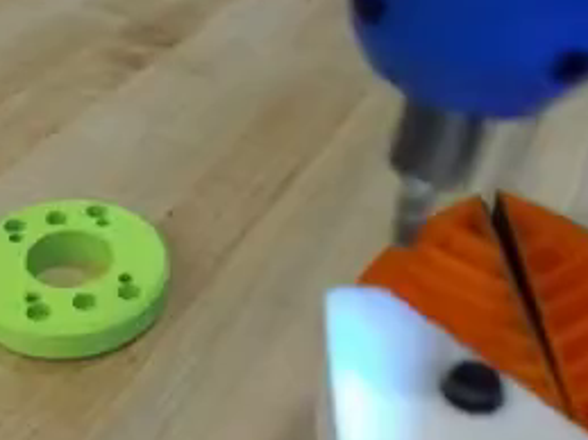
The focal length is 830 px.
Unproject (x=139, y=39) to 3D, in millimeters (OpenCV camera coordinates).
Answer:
(-107, -126, 571)

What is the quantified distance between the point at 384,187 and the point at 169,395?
18.9cm

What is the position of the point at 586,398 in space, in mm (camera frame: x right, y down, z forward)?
(41, 25, 117)

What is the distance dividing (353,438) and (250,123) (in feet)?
1.352

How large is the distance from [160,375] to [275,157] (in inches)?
6.76

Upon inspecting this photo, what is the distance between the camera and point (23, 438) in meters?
0.322

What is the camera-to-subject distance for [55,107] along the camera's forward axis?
0.496m

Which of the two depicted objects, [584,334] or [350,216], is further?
[350,216]

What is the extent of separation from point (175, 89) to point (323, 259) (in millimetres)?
175

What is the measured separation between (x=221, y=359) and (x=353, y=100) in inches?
9.36

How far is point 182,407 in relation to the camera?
0.341 metres

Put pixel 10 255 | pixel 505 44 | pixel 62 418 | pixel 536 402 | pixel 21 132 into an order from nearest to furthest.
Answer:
pixel 505 44, pixel 536 402, pixel 62 418, pixel 10 255, pixel 21 132

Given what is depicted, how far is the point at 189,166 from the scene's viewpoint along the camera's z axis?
466mm

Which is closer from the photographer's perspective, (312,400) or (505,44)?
(505,44)

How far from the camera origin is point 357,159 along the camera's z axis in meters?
0.491

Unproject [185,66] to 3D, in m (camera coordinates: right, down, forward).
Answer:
(-0.073, -0.103, 0.551)

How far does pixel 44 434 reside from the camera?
1.065 ft

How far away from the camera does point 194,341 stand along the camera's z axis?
1.213 ft

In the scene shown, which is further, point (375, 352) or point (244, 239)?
point (244, 239)

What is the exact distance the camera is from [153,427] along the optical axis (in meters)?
0.333

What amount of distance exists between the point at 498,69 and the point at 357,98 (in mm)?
456

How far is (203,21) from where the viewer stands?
1.978 feet

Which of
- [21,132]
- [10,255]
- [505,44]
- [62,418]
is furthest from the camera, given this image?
[21,132]
